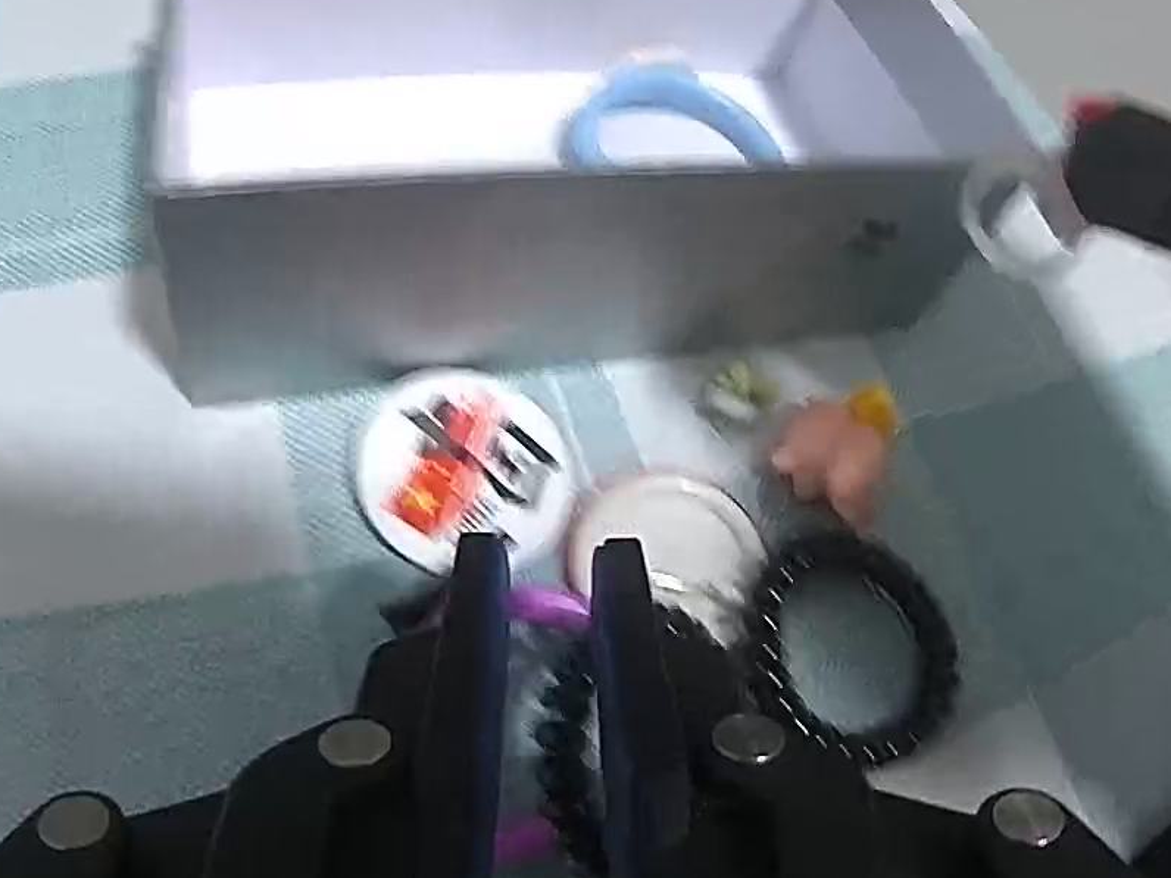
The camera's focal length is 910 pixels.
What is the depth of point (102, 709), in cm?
13.7
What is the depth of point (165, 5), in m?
0.152
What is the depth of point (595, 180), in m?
0.146
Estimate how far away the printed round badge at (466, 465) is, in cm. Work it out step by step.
True size ≈ 4.3 cm
Edge pixels: (353, 488), (566, 446)
Apparent size = √((566 - 353)² + (488 - 446)²) = 217 px
Distance from the camera = focal length · true size / apparent size = 910 · 4.3 / 217 = 18.0 cm
